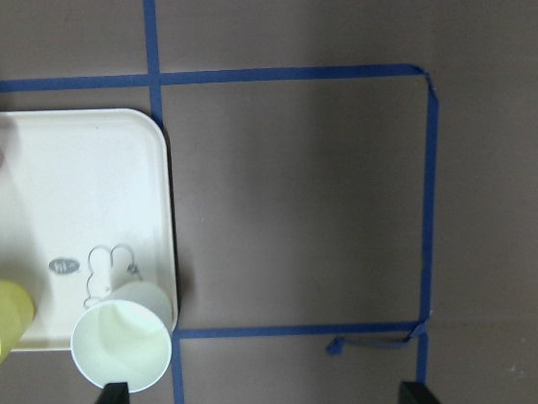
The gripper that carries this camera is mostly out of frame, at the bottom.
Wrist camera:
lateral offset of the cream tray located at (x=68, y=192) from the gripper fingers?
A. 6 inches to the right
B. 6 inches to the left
B
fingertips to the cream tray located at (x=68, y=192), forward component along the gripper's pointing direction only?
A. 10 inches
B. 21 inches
A
